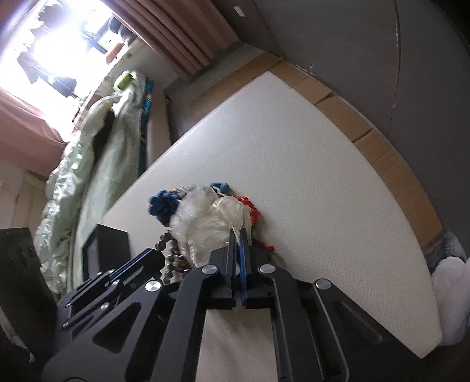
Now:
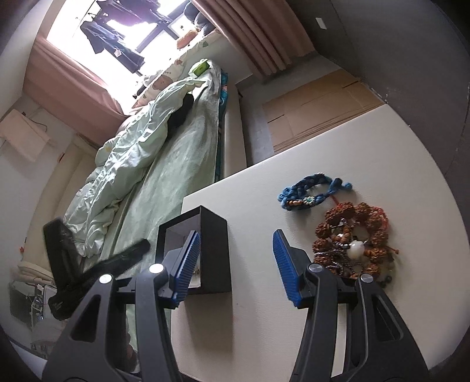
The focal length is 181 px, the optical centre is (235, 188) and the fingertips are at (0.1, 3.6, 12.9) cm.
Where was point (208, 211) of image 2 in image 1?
[106, 227]
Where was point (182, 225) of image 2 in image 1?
[94, 243]
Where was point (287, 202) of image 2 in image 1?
[153, 211]
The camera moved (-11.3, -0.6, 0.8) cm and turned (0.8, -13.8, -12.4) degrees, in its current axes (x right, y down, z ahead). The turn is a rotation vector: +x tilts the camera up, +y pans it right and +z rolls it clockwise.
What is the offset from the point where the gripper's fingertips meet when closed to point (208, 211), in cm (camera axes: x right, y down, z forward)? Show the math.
In image 1: (106, 227)
Lens distortion: too large to triangulate
Depth ≈ 25.8 cm
Right of the camera = (x - centre x) · depth / focal length = (208 - 235) · 25.8 / 181 = -3.8 cm
Down from the camera = (y - centre y) · depth / focal length = (211 - 188) · 25.8 / 181 = 3.3 cm
From the fingertips = (right, down, depth) - fingertips = (-3.8, 3.3, 25.8) - (0.1, 3.6, 12.9) = (-3.9, -0.3, 12.9) cm
Between the fingers? no
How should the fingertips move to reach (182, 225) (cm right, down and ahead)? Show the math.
In image 1: (94, 243)
Lens distortion: too large to triangulate
Depth ≈ 29.3 cm
Right of the camera ≈ -9.0 cm
Down from the camera ≈ 6.2 cm
From the fingertips = (right, down, depth) - fingertips = (-9.0, 6.2, 29.3) - (0.1, 3.6, 12.9) = (-9.1, 2.6, 16.4) cm
Between the fingers? no
